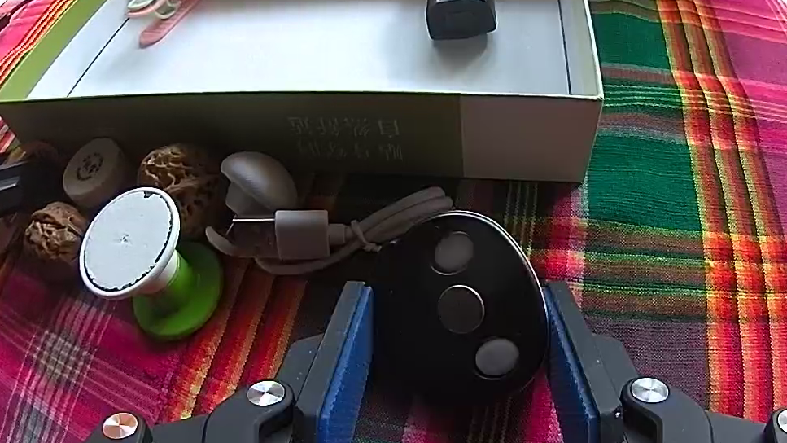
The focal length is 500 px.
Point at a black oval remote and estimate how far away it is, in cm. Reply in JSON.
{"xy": [461, 328], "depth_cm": 10.5}
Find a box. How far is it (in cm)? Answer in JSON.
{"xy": [307, 56], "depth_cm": 19.6}
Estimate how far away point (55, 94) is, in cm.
18.6
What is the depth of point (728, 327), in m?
0.117
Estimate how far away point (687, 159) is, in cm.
15.4
